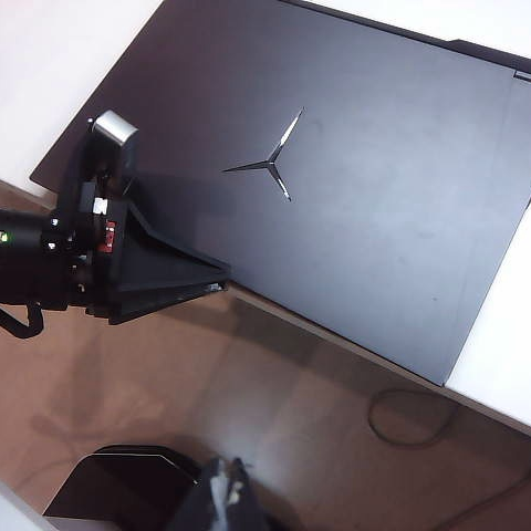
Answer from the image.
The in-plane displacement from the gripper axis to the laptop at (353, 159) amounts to 6.6cm to the right and 5.0cm down.
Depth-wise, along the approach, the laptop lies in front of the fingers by 30.6cm.
